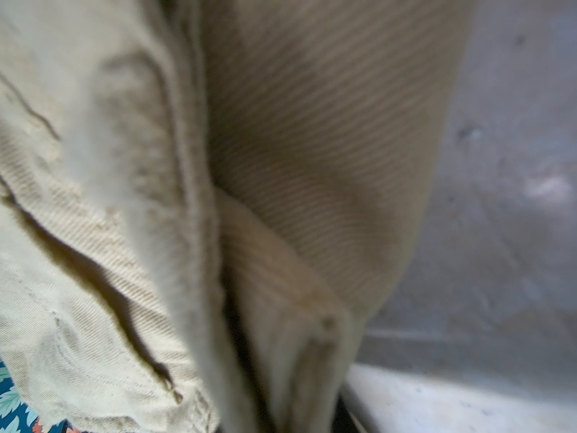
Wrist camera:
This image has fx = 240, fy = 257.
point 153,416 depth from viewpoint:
13.7 centimetres
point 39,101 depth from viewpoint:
6.6 centimetres
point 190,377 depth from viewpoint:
11.1 centimetres
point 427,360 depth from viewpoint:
7.1 centimetres
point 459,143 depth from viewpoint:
4.6 centimetres
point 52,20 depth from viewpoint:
5.2 centimetres
